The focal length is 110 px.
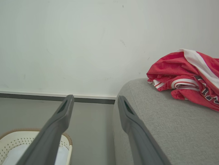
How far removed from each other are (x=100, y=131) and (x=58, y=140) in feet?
1.97

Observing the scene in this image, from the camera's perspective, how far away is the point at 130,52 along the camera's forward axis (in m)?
0.66

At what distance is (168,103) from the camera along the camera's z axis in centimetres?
31.4

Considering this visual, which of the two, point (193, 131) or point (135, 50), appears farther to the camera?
point (135, 50)

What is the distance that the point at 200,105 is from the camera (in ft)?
0.99

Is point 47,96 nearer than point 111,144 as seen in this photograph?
No

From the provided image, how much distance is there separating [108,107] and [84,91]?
0.21 metres

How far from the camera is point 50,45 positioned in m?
0.62

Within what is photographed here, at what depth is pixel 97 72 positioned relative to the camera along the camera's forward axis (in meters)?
0.71

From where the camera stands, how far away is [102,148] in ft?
1.74

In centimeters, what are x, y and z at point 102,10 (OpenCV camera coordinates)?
(-3.7, -34.6, 55.5)

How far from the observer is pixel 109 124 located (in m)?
0.66

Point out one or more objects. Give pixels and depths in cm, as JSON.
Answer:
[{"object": "basket", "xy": [8, 142], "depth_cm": 38.4}, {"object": "seat", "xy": [168, 128], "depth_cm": 25.3}]

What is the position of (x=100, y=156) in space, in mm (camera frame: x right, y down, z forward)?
(-40, 344, 496)

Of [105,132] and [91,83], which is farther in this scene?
[91,83]

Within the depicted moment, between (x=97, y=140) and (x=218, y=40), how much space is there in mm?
840

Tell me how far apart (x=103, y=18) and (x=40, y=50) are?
1.321 feet

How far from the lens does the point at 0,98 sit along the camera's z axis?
0.76 meters
